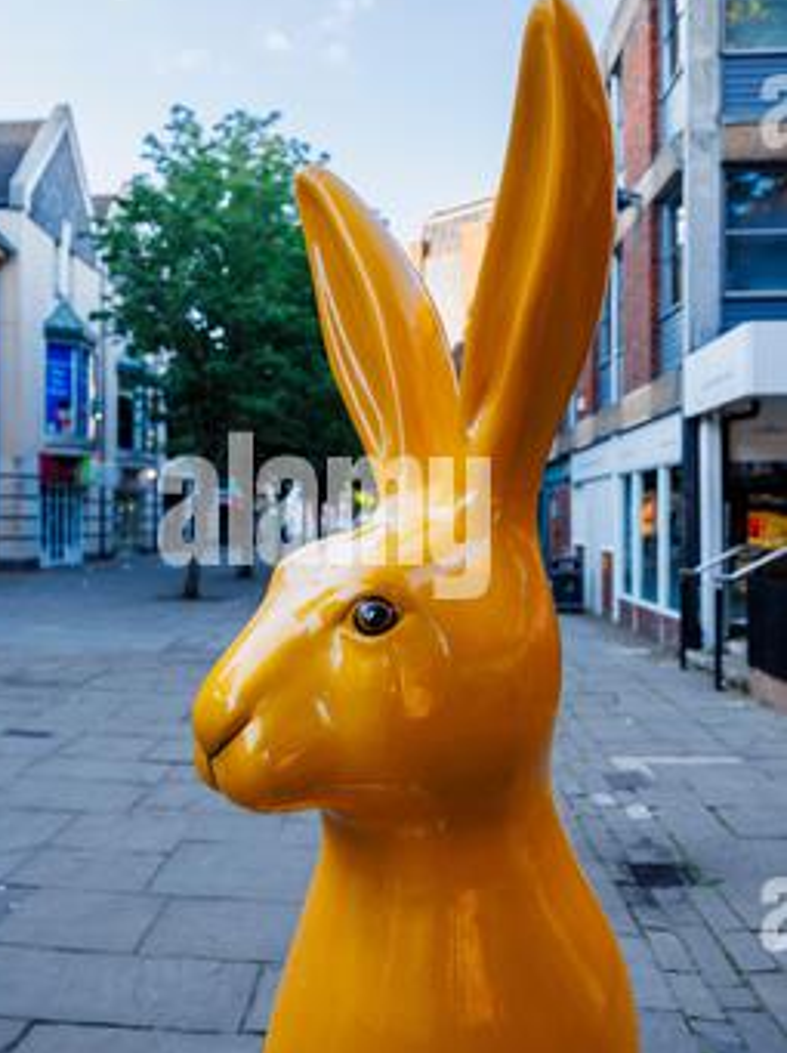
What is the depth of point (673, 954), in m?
3.850
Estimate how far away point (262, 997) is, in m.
3.404
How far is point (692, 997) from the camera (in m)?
3.477
